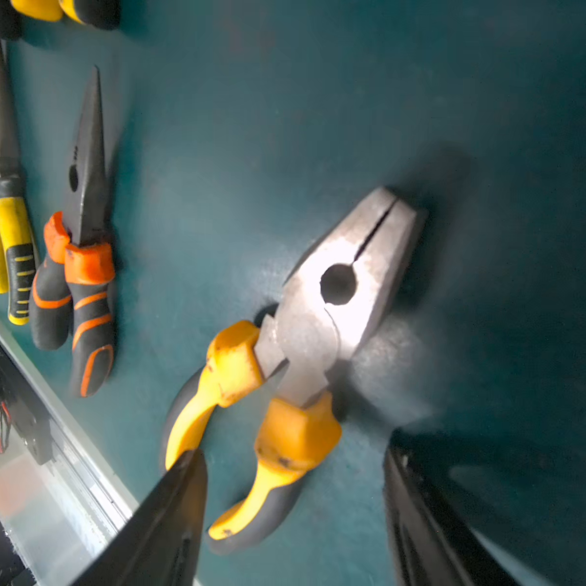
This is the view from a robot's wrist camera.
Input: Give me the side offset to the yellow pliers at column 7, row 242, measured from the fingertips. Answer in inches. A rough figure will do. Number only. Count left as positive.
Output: 7
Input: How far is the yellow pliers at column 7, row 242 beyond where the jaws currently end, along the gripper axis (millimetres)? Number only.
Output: 125
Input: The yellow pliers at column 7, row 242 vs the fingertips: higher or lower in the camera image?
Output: higher
